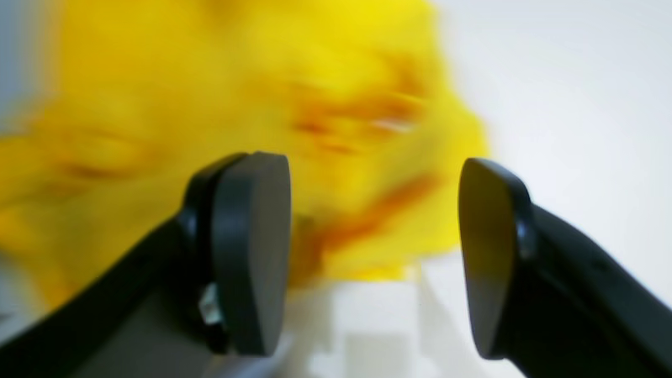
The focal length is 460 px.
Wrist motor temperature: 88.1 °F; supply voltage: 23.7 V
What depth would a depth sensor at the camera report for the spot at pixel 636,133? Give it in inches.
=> 8.8 in
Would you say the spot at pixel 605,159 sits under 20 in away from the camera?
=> Yes
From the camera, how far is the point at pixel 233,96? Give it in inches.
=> 10.8 in
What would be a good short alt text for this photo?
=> Black gripper fingers in front of a blurry, crumpled yellow item.
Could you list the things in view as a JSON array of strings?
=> ["two black gripper fingers", "crumpled yellow item with orange-red markings", "pale background surface"]
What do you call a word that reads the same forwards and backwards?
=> It's called a palindrome.
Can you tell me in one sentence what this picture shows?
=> A blurry close-up shows two black gripper fingers in front of a crumpled yellow item with orange-red markings, against a pale background.
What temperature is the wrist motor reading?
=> The wrist motor is reading 88.1 °F.
